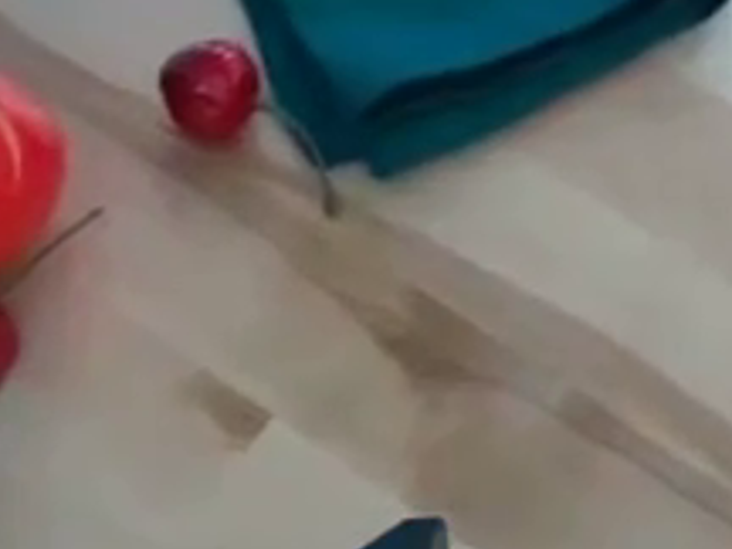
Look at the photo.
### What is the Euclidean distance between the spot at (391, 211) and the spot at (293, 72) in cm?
4.2 centimeters

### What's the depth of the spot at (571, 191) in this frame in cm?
27.3 centimeters

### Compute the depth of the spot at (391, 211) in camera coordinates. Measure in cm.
27.6 centimeters

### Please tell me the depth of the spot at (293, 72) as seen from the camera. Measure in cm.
28.7 centimeters

